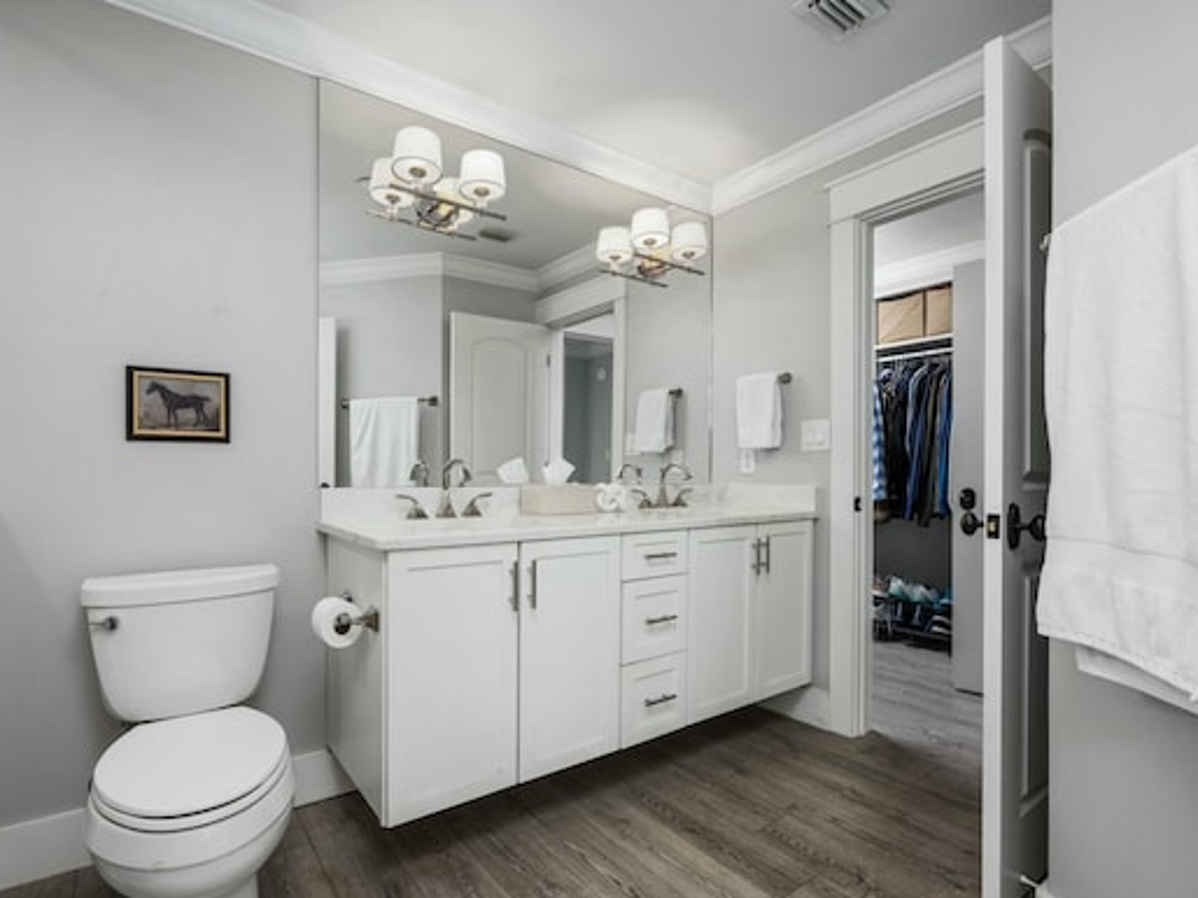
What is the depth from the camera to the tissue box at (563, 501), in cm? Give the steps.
Edges: (520, 501), (596, 499)
Physical size parallel to the image plane ≈ 29.5 cm
Apparent size = √((596 − 520)² + (501 − 499)²) = 76 px
Focal length ≈ 600 px
Depth = focal length × physical size ÷ apparent size = 600 × 29.5 ÷ 76 = 232.9 cm
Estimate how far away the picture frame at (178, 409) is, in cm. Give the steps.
Edges: (125, 404), (230, 404)
Physical size parallel to the image plane ≈ 29.5 cm
Apparent size = 230 − 125 = 105 px
Depth = focal length × physical size ÷ apparent size = 600 × 29.5 ÷ 105 = 168.6 cm
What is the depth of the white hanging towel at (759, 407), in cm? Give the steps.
Edges: (759, 373), (759, 451)
Physical size parallel to the image plane ≈ 33.9 cm
Apparent size = 451 − 373 = 78 px
Depth = focal length × physical size ÷ apparent size = 600 × 33.9 ÷ 78 = 260.8 cm
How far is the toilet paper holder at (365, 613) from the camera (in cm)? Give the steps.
Edges: (333, 622), (380, 622)
Physical size parallel to the image plane ≈ 12.1 cm
Apparent size = 380 − 333 = 47 px
Depth = focal length × physical size ÷ apparent size = 600 × 12.1 ÷ 47 = 154.5 cm
